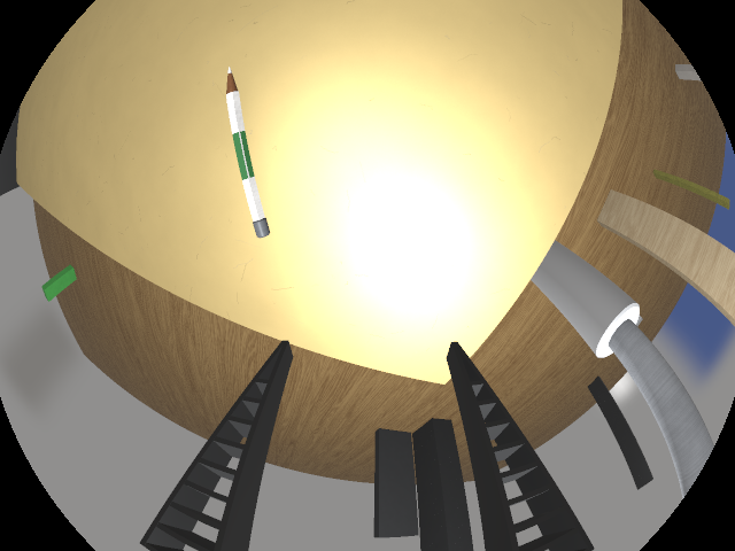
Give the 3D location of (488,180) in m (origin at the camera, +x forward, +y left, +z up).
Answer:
(0.134, -0.078, 0.061)

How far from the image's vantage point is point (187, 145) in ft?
0.398

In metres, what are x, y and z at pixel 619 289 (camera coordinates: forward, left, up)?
(0.187, -0.324, -0.018)

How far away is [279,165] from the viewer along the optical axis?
0.437ft

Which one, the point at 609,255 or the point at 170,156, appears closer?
the point at 170,156

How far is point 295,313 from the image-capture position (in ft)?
0.617

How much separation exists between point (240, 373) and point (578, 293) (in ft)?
6.709

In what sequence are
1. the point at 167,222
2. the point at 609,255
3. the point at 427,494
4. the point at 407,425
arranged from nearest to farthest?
the point at 167,222, the point at 609,255, the point at 427,494, the point at 407,425

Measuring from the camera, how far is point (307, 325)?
0.193m

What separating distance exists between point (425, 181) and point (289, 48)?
4.85 inches

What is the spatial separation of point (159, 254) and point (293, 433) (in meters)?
2.675

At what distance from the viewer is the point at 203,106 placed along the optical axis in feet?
0.357

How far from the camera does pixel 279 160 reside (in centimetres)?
13.1

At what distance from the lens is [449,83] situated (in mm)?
105

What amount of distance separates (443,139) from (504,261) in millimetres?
98

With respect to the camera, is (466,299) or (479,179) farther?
(466,299)

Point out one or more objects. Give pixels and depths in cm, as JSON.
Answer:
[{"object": "pencil", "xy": [245, 157], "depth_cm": 12.2}]

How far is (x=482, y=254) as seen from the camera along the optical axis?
0.521 feet
